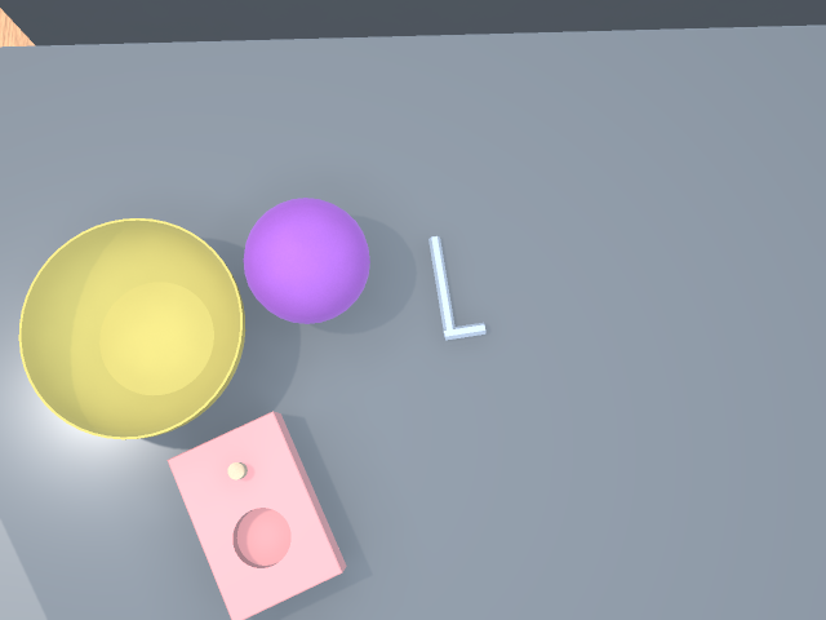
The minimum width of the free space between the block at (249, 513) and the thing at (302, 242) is 0.041 metres.
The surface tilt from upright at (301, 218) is 63 degrees.
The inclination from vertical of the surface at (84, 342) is 49 degrees.
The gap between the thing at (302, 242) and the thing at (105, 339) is 0.004 metres.
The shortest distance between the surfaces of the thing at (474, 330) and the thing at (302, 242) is 0.034 metres.
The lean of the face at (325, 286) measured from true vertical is 47 degrees.
